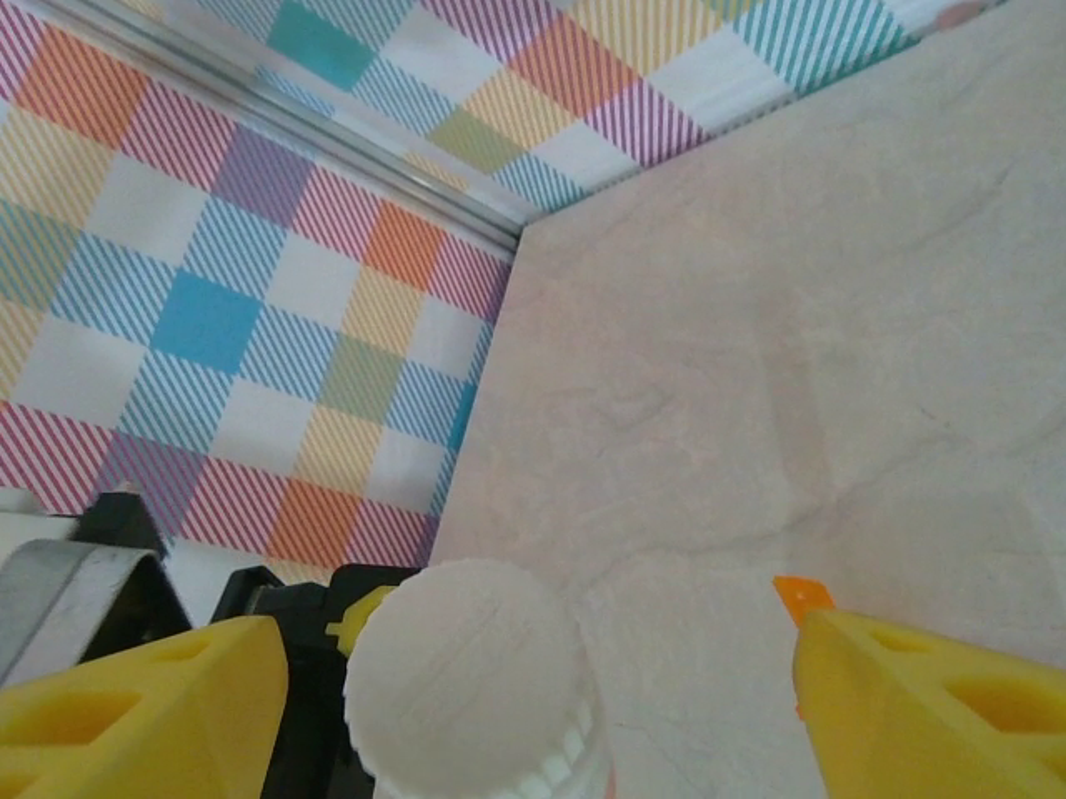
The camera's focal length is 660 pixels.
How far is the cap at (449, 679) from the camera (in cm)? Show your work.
Actual size ≈ 4.1 cm
Edge pixels: (347, 679), (593, 679)
Size in the image = 593 - 347 = 246 px
Depth = focal length × actual size / size in the image = 660 × 4.1 / 246 = 11.0 cm
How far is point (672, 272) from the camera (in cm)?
55.5
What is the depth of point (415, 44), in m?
0.58
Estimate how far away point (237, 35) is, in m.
0.64
